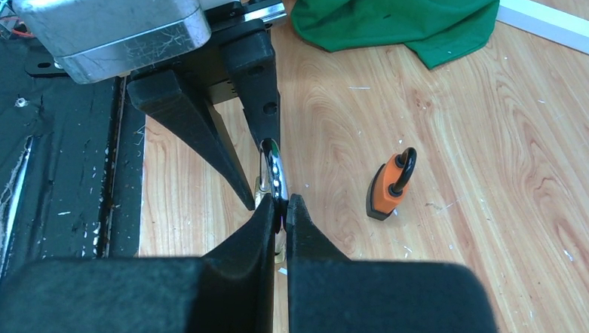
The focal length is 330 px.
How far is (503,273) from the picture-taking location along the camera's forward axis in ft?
0.865

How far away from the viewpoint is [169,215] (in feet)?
0.872

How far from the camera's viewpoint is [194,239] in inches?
10.21

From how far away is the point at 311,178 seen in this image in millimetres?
288

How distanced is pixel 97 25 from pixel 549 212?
358 millimetres

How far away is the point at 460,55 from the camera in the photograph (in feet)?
1.177

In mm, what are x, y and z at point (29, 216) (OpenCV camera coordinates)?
(-209, 40, 257)

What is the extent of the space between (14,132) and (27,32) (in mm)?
119

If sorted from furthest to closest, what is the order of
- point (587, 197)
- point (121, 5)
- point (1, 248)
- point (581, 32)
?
point (581, 32)
point (587, 197)
point (1, 248)
point (121, 5)

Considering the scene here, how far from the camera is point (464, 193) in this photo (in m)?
0.292

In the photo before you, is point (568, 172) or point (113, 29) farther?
point (568, 172)

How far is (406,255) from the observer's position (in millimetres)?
265

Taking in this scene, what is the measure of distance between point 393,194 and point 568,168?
0.208m

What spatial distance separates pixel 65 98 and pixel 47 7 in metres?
0.277

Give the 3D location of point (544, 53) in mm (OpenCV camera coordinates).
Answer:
(297, -135, 375)

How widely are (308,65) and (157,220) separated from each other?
0.212 meters

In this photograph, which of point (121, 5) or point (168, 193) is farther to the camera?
point (168, 193)

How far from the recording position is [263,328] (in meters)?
0.065

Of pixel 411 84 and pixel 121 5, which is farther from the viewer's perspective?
pixel 411 84

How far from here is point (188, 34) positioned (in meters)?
0.093

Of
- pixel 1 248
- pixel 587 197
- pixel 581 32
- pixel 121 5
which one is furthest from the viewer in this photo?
pixel 581 32

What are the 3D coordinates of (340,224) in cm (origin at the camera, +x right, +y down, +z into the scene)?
(3.9, 4.8, 27.2)

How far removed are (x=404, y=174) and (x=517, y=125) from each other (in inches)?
7.65
